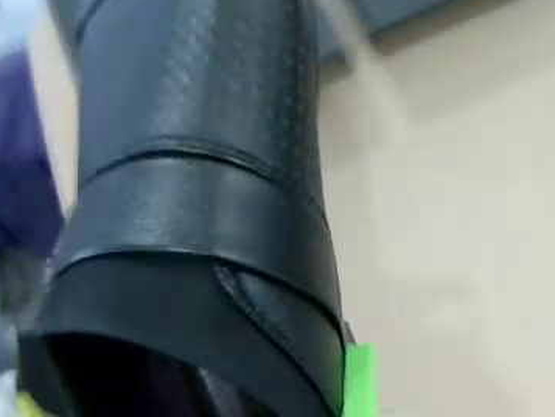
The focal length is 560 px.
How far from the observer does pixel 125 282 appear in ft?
0.340

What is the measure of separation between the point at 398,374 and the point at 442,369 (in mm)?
34

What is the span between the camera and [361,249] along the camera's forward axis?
443 mm

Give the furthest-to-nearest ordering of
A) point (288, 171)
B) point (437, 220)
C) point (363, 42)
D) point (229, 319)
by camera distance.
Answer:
point (363, 42)
point (437, 220)
point (288, 171)
point (229, 319)

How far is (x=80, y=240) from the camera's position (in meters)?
0.112

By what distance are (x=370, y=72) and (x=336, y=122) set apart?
2.06 inches

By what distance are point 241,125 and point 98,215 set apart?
36mm

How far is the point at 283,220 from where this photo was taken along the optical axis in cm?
11.8

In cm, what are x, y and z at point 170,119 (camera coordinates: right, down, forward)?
(-2.3, -1.9, 12.1)

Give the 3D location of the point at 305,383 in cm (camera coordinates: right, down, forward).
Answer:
(0.5, 3.4, 10.7)

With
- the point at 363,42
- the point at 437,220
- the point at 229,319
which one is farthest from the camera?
the point at 363,42

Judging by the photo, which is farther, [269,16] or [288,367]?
[269,16]

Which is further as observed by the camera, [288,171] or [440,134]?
[440,134]

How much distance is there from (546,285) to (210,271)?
367 mm

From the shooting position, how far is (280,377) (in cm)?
10.4

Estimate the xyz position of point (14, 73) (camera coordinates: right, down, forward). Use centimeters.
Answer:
(-40.5, -20.5, 78.6)

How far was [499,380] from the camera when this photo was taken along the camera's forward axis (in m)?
0.396

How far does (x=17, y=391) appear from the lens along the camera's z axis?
1.407 metres

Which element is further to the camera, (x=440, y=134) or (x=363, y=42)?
(x=363, y=42)

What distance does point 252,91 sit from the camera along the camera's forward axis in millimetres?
128

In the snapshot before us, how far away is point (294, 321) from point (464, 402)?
346mm

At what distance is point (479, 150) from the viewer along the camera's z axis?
43.0 cm

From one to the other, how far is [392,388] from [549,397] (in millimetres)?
125
